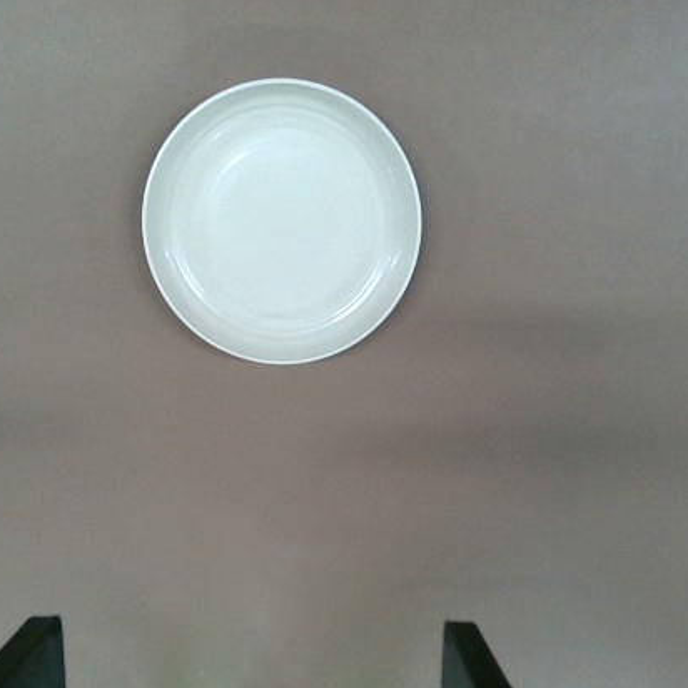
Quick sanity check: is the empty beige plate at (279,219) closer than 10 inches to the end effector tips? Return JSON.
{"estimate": false}

